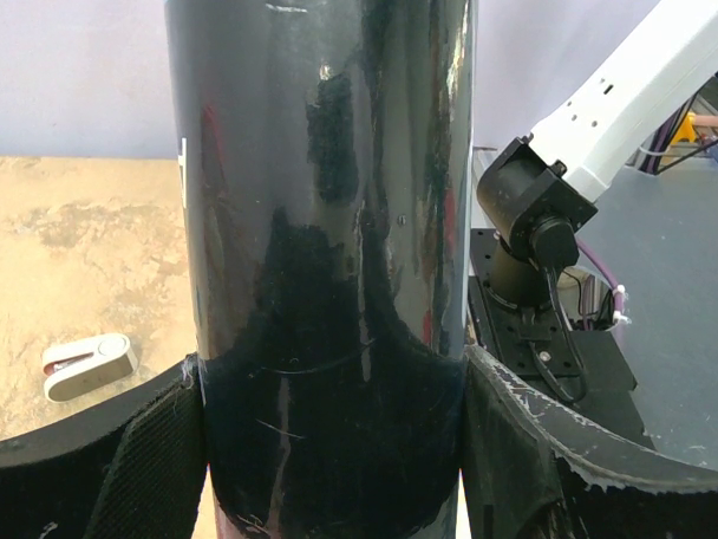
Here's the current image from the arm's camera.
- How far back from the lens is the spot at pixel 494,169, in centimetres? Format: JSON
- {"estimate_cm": 42}
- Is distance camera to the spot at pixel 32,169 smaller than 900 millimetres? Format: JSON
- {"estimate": true}
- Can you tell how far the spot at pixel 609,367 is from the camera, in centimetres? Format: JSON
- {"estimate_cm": 43}
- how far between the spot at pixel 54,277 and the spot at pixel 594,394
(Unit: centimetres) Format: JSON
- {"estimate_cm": 50}
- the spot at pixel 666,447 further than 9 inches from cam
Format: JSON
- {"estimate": true}
